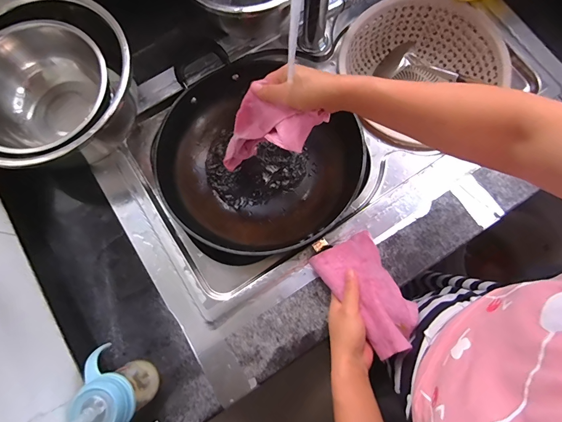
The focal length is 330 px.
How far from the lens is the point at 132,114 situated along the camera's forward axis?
56.1 centimetres

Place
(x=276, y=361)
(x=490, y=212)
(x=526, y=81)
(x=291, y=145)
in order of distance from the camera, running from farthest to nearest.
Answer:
(x=526, y=81), (x=490, y=212), (x=276, y=361), (x=291, y=145)

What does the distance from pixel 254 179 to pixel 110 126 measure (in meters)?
0.26

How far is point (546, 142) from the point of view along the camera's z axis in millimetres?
297

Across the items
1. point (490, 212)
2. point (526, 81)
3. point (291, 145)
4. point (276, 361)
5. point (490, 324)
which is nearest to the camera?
point (490, 324)

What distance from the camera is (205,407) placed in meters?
0.48

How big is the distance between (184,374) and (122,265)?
192 mm

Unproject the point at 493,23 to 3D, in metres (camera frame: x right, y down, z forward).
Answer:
(0.395, -0.348, 0.619)

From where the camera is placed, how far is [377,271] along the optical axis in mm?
463

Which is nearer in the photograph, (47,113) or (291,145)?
(291,145)

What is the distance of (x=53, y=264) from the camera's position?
0.49 metres

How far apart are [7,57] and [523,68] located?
0.83 m

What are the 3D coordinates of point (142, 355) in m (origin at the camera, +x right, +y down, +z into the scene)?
(-0.205, 0.214, 0.494)

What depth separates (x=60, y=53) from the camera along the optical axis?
0.50m

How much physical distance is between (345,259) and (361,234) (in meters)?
0.07

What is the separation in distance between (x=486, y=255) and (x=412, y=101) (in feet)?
3.32

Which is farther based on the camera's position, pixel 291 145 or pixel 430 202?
pixel 430 202

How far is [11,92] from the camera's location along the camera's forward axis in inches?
19.74

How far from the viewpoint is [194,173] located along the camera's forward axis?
0.60 metres

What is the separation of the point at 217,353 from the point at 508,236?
3.437ft

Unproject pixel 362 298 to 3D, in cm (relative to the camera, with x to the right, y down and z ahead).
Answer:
(10.8, 11.5, 44.0)

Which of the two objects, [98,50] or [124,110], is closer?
[98,50]

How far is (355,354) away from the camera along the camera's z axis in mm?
405
